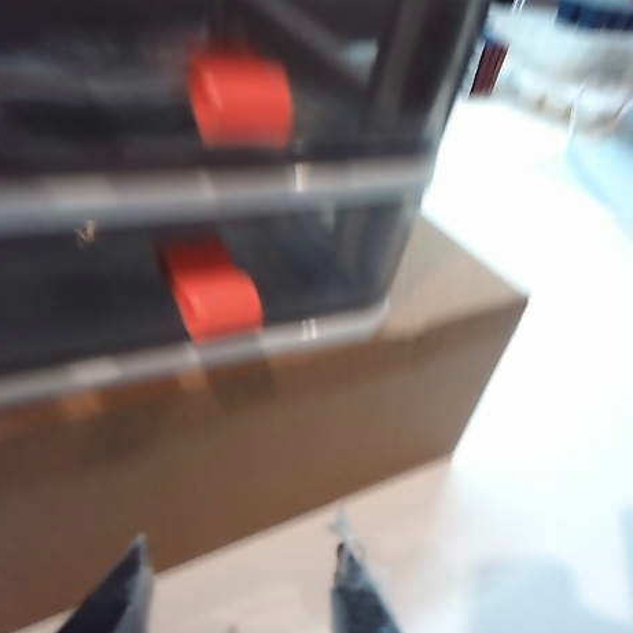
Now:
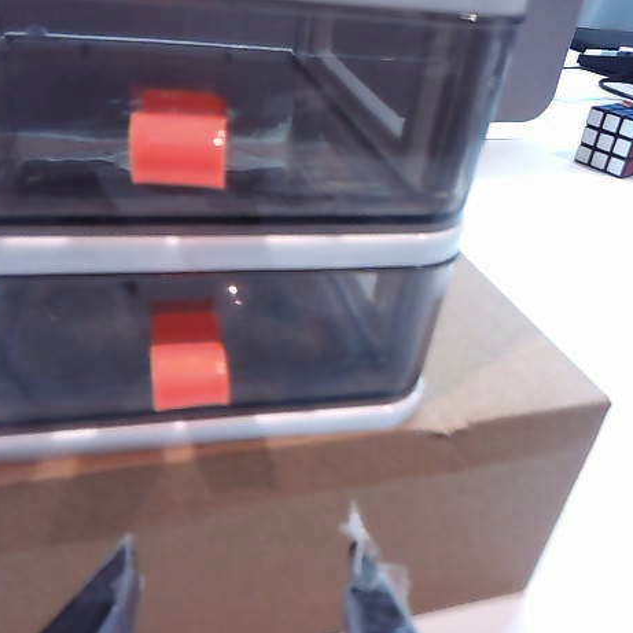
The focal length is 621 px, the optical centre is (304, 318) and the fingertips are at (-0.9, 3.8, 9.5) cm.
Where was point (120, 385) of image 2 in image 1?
[140, 319]
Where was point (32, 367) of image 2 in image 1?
[52, 308]
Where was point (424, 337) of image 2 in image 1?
[397, 255]
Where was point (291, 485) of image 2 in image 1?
[289, 397]
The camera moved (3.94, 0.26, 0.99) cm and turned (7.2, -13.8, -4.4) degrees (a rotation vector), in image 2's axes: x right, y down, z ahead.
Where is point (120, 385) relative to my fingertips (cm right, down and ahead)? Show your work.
In image 1: (140, 319)
Lens distortion: small
Corrected for the turn = (140, 319) rotated by (-7.2, 13.8, 4.4) degrees = (290, 390)
Disparity in x = 290 - 120 = 170 px
Pixels from centre = 290 - 304 = -14 px
Depth = (focal length × move right - pixels from centre × move ahead) / disparity = (621 × 3.94 - (-14) × 0.99) / 170 = (2446.74 - (-13.86)) / 170 = 2460.6 / 170 = 14.5 cm
Right of the camera = (x - centre x) × depth / focal length = (120 - 304) × 14.5 / 621 = -4.3 cm
Down from the camera = (y - centre y) × depth / focal length = (385 - 318) × 14.5 / 621 = 1.6 cm
Offset = (right, down, depth) - fingertips = (-4.3, 1.6, 14.5) - (-0.9, 3.8, 9.5) = (-3.4, -2.2, 5.0) cm
Is that point where the fingertips would close? no
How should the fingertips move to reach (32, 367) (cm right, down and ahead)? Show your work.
In image 1: (52, 308)
Lens distortion: small
Corrected for the turn = (52, 308) rotated by (-7.2, 13.8, 4.4) degrees = (211, 372)
Disparity in x = 211 - 32 = 179 px
Pixels from centre = 211 - 304 = -93 px
Depth = (focal length × move right - pixels from centre × move ahead) / disparity = (621 × 3.94 - (-93) × 0.99) / 179 = (2446.74 - (-92.07)) / 179 = 2538.81 / 179 = 14.2 cm
Right of the camera = (x - centre x) × depth / focal length = (32 - 304) × 14.2 / 621 = -6.2 cm
Down from the camera = (y - centre y) × depth / focal length = (367 - 318) × 14.2 / 621 = 1.1 cm
Offset = (right, down, depth) - fingertips = (-6.2, 1.1, 14.2) - (-0.9, 3.8, 9.5) = (-5.3, -2.7, 4.7) cm
Is that point where the fingertips would close? no
